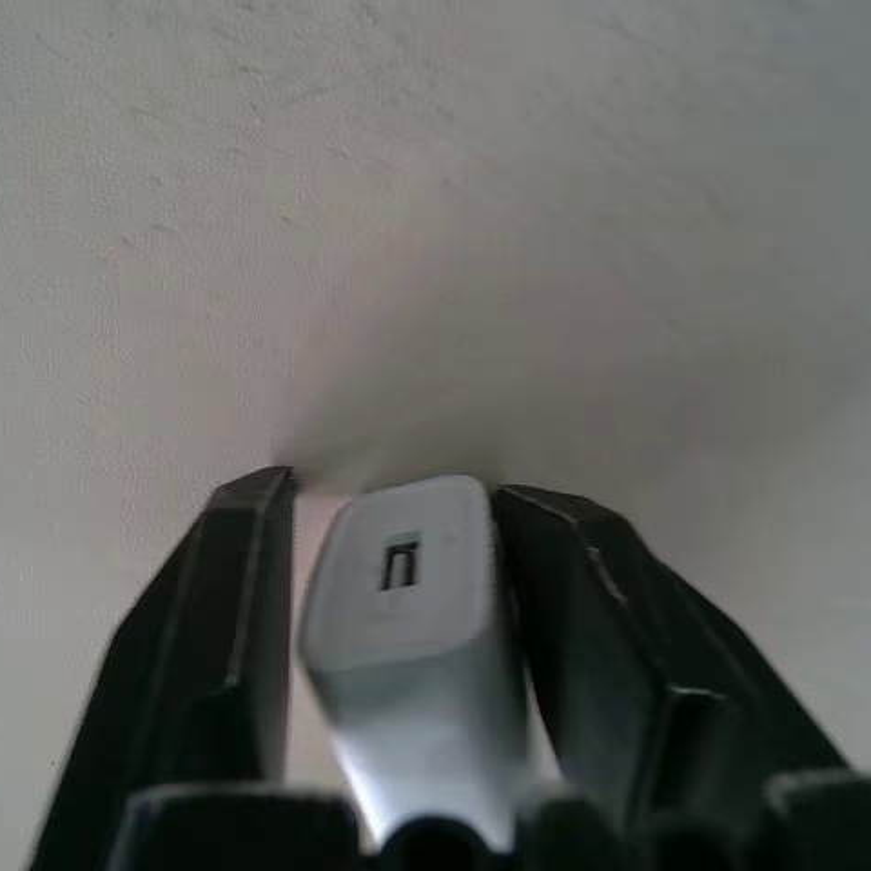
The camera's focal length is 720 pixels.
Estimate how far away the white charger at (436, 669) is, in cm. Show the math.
True size ≈ 2.5 cm
Endpoints: (316, 695), (522, 651)
Size in the image = √((522 - 316)² + (695 - 651)²) = 211 px
Distance = focal length · true size / size in the image = 720 · 2.5 / 211 = 8.5 cm
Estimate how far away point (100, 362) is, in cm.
9.8
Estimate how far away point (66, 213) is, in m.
0.090
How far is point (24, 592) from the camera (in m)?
0.119
